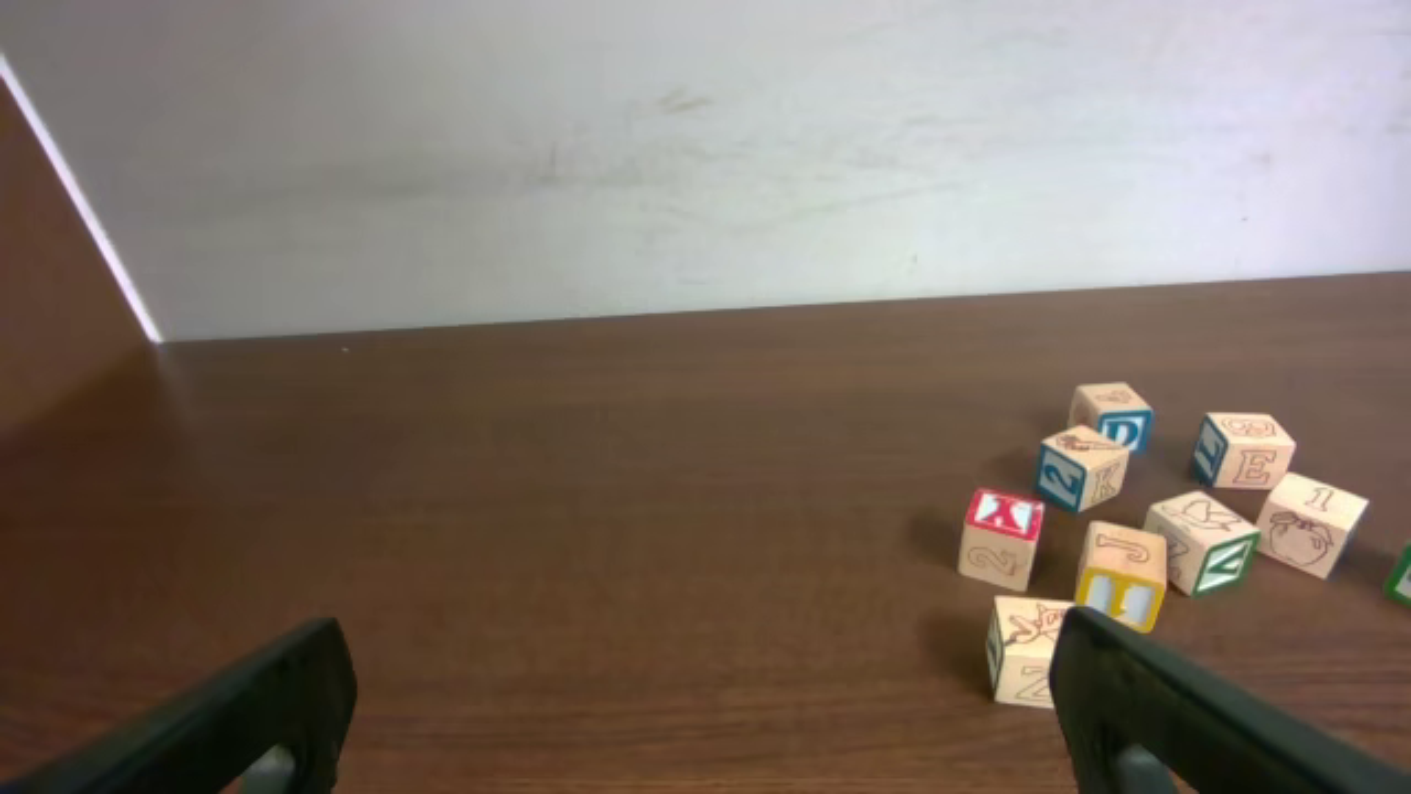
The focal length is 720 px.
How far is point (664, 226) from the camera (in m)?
0.601
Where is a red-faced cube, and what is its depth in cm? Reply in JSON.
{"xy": [1006, 517], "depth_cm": 32.6}
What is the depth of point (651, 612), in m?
0.334
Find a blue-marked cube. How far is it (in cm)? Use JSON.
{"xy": [1110, 406], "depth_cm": 39.7}
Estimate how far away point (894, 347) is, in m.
0.549
